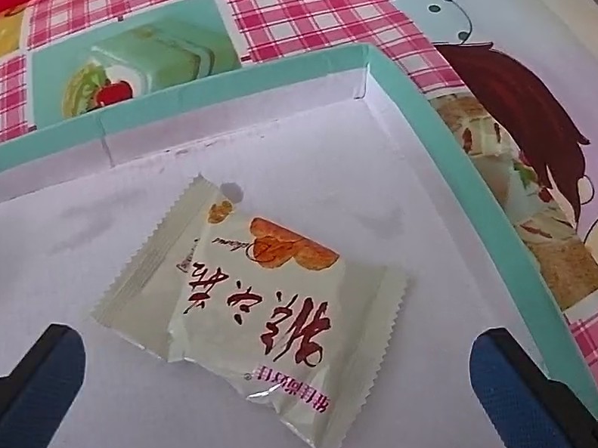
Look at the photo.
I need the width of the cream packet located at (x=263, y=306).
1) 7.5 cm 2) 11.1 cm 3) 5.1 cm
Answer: 3
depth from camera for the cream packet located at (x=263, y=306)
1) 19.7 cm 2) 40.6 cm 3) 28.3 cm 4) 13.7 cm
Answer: 4
